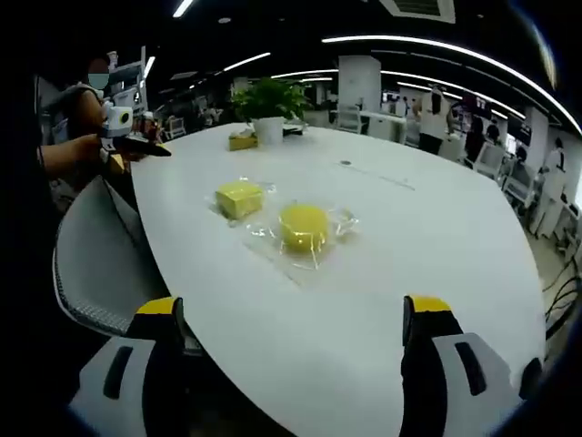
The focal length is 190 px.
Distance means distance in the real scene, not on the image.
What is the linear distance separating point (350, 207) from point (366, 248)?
12.3 cm

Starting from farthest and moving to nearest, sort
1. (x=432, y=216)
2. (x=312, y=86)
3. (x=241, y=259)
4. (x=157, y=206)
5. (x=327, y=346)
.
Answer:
(x=312, y=86), (x=157, y=206), (x=432, y=216), (x=241, y=259), (x=327, y=346)

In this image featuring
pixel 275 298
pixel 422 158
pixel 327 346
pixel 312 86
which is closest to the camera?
pixel 327 346

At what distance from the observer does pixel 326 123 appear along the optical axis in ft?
15.32

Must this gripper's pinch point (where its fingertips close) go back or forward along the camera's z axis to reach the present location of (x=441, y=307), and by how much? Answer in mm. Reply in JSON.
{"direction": "back", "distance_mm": 56}

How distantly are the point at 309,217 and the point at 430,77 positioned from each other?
21.581ft

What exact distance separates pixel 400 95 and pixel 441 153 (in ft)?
11.49

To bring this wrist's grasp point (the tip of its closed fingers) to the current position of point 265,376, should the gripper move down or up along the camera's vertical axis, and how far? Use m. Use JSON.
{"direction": "down", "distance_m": 0.101}

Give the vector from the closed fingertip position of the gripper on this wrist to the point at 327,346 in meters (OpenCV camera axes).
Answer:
(0.025, 0.081, 0.037)

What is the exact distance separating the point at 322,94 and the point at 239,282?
18.848 ft

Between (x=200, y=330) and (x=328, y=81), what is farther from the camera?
(x=328, y=81)

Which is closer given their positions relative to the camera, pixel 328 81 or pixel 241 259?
pixel 241 259

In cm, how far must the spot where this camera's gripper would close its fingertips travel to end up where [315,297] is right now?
10.3

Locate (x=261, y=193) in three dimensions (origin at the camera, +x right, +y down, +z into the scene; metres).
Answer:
(-0.062, -0.044, 0.382)

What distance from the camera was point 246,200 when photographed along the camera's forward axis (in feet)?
1.19

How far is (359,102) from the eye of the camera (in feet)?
14.20

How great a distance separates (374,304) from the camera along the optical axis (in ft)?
0.66

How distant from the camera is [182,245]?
0.30 meters

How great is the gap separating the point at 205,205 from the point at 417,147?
2.92 m

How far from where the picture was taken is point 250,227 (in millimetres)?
340

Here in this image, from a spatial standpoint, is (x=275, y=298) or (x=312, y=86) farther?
(x=312, y=86)

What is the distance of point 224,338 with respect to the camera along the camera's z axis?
172 mm

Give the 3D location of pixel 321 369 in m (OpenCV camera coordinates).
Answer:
(0.028, 0.151, 0.143)

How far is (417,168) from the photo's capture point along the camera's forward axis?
1.921 ft

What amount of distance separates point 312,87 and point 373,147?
5.08 meters

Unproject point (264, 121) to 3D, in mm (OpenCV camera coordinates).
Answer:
(-126, -418, 778)

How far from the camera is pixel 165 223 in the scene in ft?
1.17
